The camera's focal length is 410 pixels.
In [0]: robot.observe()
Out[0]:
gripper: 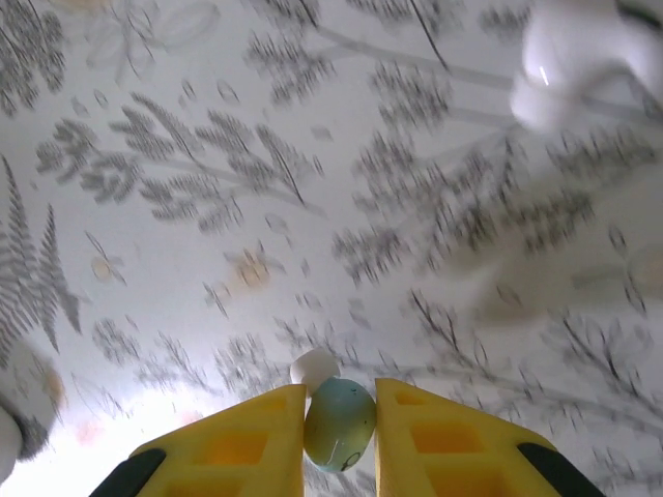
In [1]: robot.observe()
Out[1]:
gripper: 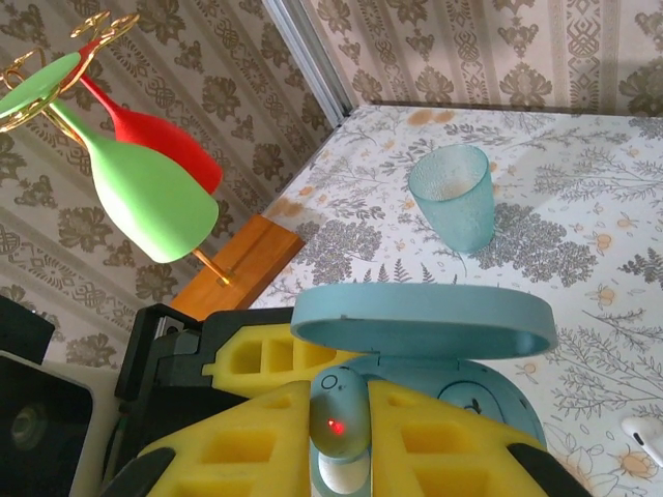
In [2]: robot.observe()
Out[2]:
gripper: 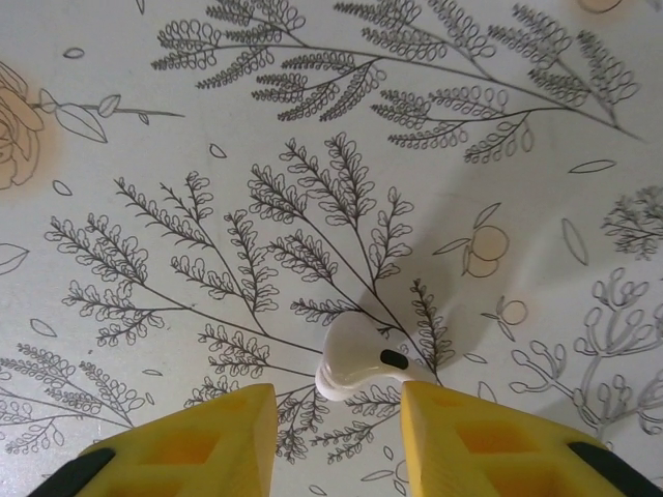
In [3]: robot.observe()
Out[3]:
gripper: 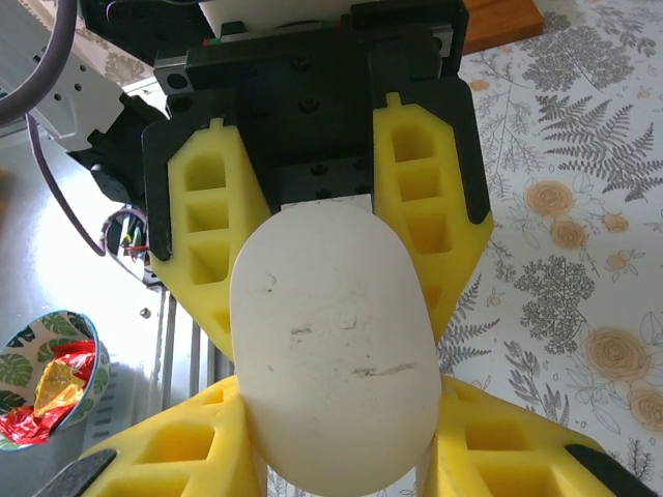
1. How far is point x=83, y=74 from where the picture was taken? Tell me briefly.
Its depth is about 33.5 cm.
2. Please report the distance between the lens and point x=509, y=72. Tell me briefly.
47.0 cm.
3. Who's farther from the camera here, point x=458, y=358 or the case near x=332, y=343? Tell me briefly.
The farther one is point x=458, y=358.
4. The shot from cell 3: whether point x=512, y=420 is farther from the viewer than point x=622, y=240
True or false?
false
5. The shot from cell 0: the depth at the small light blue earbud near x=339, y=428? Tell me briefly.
The depth is 8.6 cm.
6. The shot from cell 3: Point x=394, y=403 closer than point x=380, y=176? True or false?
true
